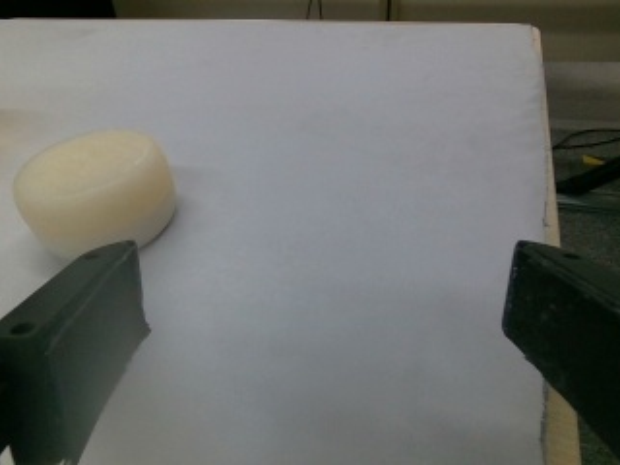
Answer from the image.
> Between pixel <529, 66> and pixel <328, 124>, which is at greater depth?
Pixel <529, 66>
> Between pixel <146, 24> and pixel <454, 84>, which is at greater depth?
Pixel <146, 24>
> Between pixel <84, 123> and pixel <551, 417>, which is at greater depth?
Pixel <84, 123>
